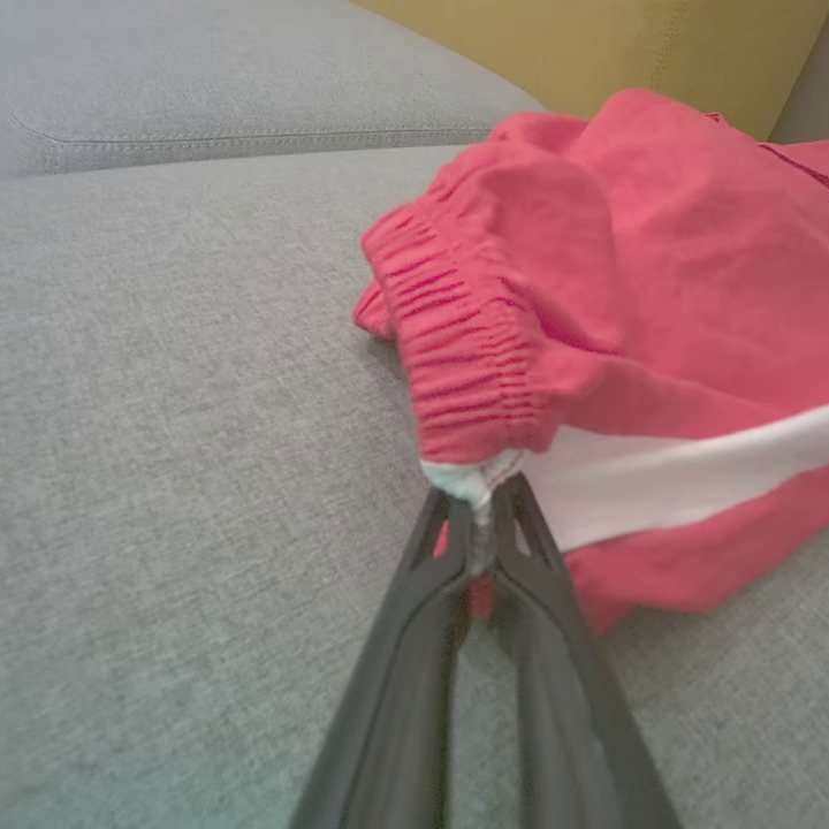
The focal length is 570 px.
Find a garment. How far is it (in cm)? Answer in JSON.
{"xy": [690, 347], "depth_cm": 14.6}
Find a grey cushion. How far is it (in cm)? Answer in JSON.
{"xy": [81, 481], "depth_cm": 12.3}
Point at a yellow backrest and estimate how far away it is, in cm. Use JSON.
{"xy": [715, 53], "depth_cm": 61.3}
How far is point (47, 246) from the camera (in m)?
0.189
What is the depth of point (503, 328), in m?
0.099
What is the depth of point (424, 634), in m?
0.070
